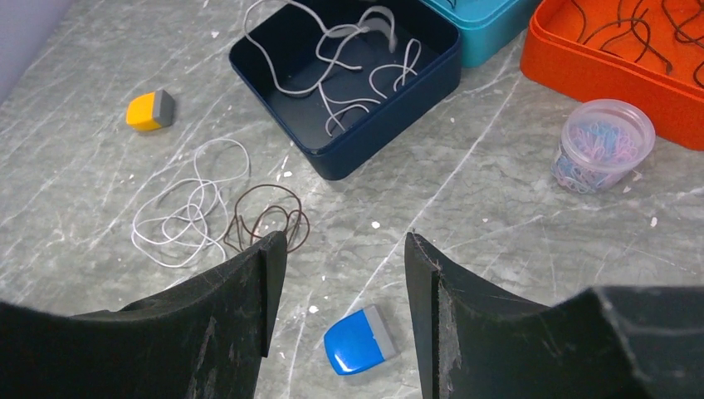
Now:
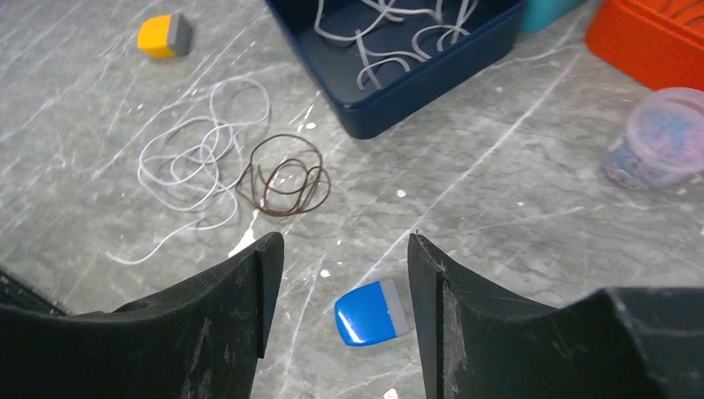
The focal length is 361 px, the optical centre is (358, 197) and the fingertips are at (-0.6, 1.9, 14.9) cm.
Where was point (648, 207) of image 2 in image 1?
[599, 207]
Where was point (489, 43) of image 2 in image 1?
[436, 81]
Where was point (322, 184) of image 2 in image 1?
[302, 226]
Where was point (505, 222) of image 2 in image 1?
[473, 238]
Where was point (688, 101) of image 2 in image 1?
[610, 110]
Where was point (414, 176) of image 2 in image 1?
[386, 207]
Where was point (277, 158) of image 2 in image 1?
[260, 207]
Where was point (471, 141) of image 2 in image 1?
[434, 169]
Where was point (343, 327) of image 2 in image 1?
[333, 358]
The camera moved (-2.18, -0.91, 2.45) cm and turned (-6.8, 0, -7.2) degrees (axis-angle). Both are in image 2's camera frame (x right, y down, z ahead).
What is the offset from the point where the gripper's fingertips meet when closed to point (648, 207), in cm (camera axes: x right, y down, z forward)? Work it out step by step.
Match in image 1: (599, 207)
Lens distortion: small
Corrected for the turn = (599, 207) rotated by (6.8, 0, 7.2) degrees = (598, 194)
Shift in x = 598 - 648 = -50 px
Pixels from centre = 598 - 358 = 240 px
Depth = (focal length × move right - pixels from centre × move ahead) / shift = (361 × (-2.18) - 240 × 2.45) / (-50) = (-786.98 - 588) / (-50) = -1374.98 / (-50) = 27.5 cm
Right of the camera ≈ 22.4 cm
Down from the camera ≈ 0.7 cm
From the fingertips = (right, down, depth) - fingertips = (22.4, 0.7, 27.5) - (-0.6, 1.9, 14.9) = (23.0, -1.2, 12.6) cm
Between the fingers? no
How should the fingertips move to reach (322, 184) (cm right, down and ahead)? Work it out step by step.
Match in image 1: (302, 226)
Lens distortion: small
Corrected for the turn = (302, 226) rotated by (6.8, 0, 7.2) degrees = (302, 176)
Shift in x = 302 - 322 = -20 px
Pixels from centre = 302 - 358 = -56 px
Depth = (focal length × move right - pixels from centre × move ahead) / shift = (361 × (-2.18) - (-56) × 2.45) / (-20) = (-786.98 - (-137.2)) / (-20) = -649.78 / (-20) = 32.5 cm
Right of the camera = (x - centre x) × depth / focal length = (322 - 358) × 32.5 / 361 = -3.2 cm
Down from the camera = (y - centre y) × depth / focal length = (184 - 197) × 32.5 / 361 = -1.2 cm
From the fingertips = (right, down, depth) - fingertips = (-3.2, -1.2, 32.5) - (-0.6, 1.9, 14.9) = (-2.6, -3.1, 17.6) cm
Between the fingers? no
